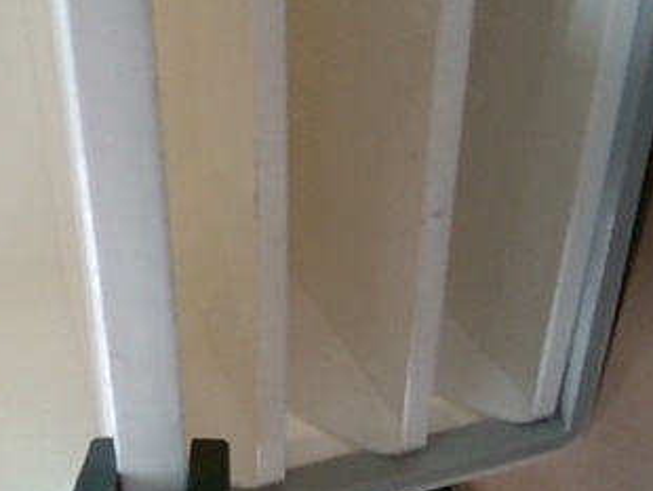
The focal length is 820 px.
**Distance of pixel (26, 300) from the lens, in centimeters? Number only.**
44

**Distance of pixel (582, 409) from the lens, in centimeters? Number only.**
39

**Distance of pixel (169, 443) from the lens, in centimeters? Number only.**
14

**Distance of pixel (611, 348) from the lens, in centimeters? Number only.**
38

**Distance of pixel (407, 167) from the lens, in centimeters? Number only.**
32

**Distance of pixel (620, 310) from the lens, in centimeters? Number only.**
37

